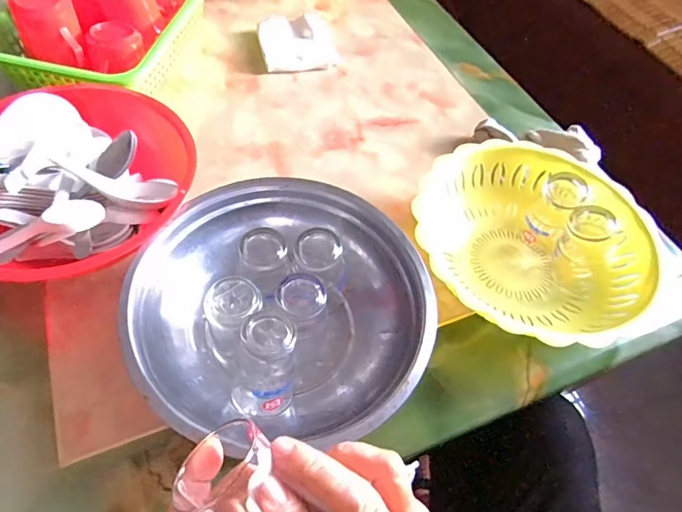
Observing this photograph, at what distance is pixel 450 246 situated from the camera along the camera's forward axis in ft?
1.681

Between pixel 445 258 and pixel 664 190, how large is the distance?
905 mm

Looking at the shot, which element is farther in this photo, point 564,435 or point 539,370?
point 564,435

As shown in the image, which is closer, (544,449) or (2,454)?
(2,454)

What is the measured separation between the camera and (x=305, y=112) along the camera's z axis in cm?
62.7

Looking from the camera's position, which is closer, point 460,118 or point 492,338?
point 492,338

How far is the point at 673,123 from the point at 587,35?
264 millimetres

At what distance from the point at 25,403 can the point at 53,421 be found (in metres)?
0.032

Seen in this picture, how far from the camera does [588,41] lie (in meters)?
1.043

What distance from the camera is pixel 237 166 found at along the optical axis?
0.564 meters

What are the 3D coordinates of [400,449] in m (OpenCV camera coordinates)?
(0.054, 0.175, 0.417)

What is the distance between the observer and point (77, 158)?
462mm

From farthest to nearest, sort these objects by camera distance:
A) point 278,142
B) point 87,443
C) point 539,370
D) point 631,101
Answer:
1. point 631,101
2. point 278,142
3. point 539,370
4. point 87,443

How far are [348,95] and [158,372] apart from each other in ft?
1.508

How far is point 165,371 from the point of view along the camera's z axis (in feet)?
1.233

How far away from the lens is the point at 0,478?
354 millimetres

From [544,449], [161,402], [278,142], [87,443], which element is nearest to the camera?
[161,402]

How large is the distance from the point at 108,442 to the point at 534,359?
39.6 cm

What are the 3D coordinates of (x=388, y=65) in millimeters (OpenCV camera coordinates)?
(73, -294, 709)

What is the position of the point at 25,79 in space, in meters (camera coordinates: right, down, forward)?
(-0.385, -0.216, 0.545)

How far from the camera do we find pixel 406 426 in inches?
16.64

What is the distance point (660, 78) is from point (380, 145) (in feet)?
2.304

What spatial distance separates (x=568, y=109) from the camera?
1203mm
